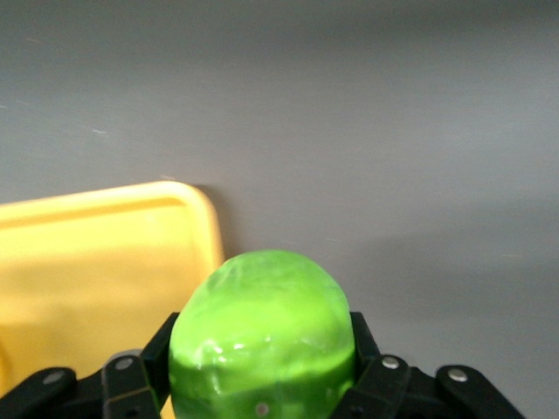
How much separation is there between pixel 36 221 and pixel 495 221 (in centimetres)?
43.8

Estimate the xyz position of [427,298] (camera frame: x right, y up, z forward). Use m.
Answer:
(0.138, -0.084, 0.319)

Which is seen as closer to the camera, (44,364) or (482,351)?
(482,351)

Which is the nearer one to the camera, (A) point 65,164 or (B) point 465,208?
(B) point 465,208

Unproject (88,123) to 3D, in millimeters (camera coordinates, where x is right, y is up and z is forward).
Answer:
(-187, 85, 325)

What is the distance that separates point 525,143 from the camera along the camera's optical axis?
29.8cm

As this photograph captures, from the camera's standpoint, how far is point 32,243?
1.128 ft

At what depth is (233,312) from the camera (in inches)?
4.42

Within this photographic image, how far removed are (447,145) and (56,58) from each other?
37.6cm

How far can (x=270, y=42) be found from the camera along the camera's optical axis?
0.997 ft

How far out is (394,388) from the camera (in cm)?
9.8

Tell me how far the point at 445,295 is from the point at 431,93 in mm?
187

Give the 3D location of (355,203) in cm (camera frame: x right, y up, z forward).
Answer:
(6.8, 0.7, 31.4)

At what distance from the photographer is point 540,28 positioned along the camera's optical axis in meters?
0.29

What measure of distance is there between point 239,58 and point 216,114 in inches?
2.18

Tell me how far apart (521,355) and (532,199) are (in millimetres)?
149

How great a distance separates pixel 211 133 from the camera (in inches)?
12.49

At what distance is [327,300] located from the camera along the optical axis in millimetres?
122

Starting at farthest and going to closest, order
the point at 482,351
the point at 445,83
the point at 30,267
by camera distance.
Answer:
the point at 30,267
the point at 482,351
the point at 445,83

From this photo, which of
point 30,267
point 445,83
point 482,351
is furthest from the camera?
point 30,267

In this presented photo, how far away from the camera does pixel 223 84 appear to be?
31.1 centimetres

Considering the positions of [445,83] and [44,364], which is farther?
[44,364]

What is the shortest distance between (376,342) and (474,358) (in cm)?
9.4
